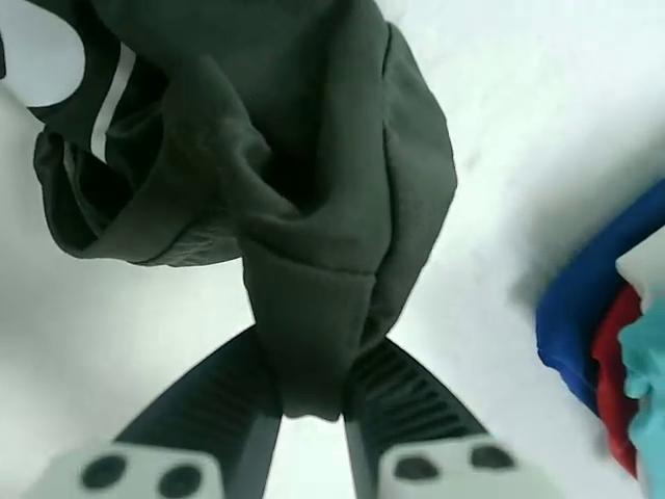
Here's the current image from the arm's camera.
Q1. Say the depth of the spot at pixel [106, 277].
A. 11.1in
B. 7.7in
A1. B

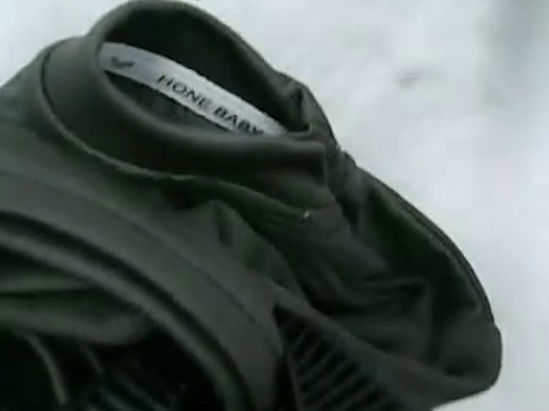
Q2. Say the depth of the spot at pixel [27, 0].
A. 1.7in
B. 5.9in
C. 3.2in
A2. B

